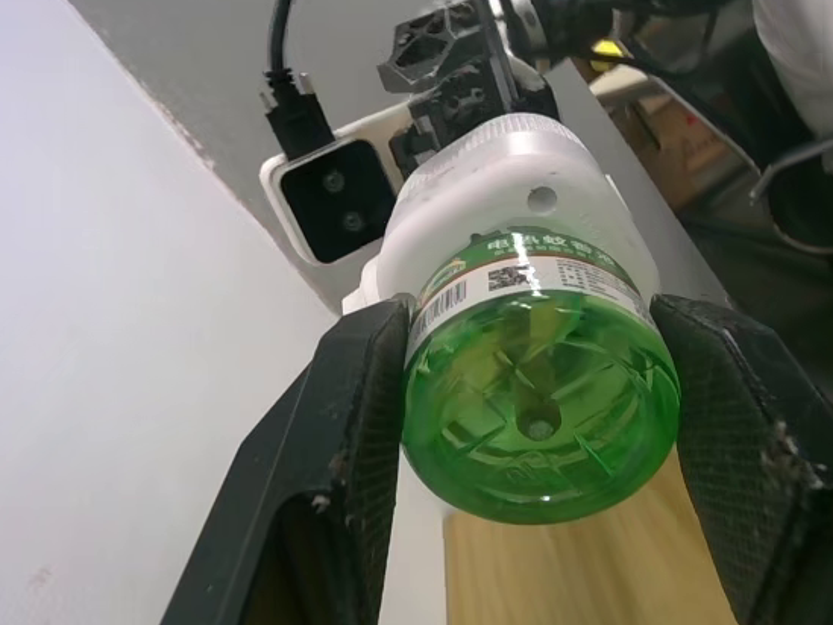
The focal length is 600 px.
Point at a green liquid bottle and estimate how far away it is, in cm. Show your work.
Position in the image: (540, 389)
Edge pixels: (407, 370), (676, 383)
Size in pixels = sqrt((676 - 407)^2 + (383 - 370)^2) = 269 px
True size: about 3.7 cm
Depth = focal length * true size / size in pixels = 600 * 3.7 / 269 = 8.3 cm
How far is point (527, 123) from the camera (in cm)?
12.5
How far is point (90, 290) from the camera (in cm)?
35.2
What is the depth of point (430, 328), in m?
0.084
